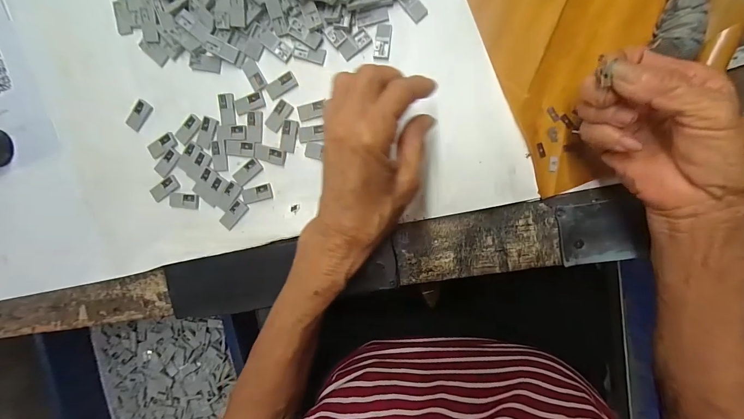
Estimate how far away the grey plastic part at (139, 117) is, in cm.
30.6
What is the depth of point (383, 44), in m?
0.27
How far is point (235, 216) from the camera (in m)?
0.30
